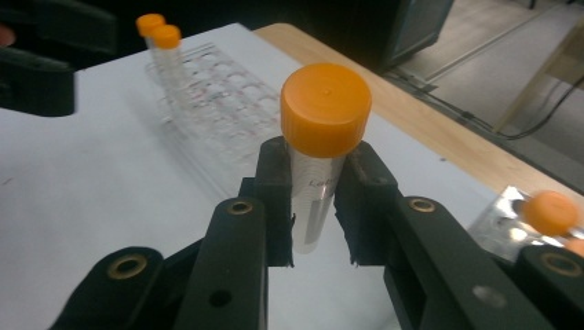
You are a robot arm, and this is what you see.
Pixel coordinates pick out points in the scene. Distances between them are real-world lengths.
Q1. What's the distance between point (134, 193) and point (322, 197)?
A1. 0.244 m

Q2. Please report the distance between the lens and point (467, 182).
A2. 0.317 m

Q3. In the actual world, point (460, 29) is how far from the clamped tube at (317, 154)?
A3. 2.677 m

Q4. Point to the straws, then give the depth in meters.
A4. I can't find the straws in this picture.

